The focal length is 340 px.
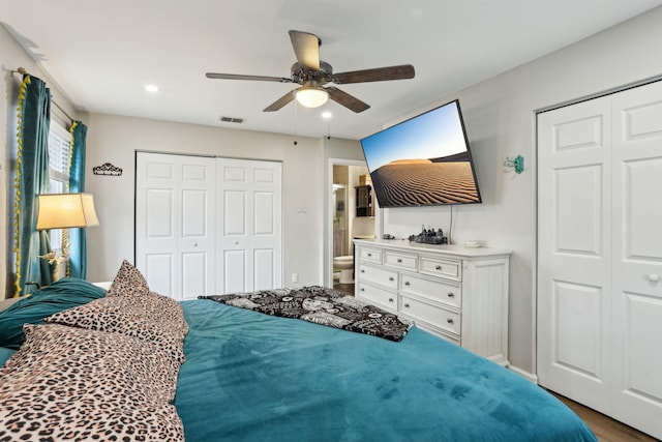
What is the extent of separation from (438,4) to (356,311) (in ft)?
6.07

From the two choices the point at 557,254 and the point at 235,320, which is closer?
the point at 235,320

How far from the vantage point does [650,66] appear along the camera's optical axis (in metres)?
2.00

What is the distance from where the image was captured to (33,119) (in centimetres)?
244

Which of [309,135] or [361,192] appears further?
[361,192]

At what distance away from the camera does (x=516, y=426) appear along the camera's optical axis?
1.00 metres

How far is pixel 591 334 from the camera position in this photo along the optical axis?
2.27 m

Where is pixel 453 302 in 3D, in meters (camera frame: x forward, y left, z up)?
(2.70, -0.98, -0.65)

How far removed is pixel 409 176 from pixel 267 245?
234 centimetres

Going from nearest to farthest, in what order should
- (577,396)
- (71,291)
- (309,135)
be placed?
(71,291) → (577,396) → (309,135)

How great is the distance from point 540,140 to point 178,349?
2780 mm

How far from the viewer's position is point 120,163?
4082mm

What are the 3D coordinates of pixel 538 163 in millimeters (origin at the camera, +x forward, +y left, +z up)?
(2602, -1597, 446)

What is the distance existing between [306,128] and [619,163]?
3.43 m

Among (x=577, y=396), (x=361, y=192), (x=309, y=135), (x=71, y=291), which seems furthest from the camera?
(x=361, y=192)

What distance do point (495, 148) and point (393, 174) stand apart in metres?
1.11

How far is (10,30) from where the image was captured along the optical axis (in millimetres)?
2211

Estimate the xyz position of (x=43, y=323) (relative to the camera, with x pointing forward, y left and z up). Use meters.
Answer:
(1.26, 1.07, -0.38)

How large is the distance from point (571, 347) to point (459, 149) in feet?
5.58

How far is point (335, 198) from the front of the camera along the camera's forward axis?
6957mm

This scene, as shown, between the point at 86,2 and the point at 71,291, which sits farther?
the point at 86,2

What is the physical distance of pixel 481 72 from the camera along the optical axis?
9.37 ft

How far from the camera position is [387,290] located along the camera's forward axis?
3.43 meters
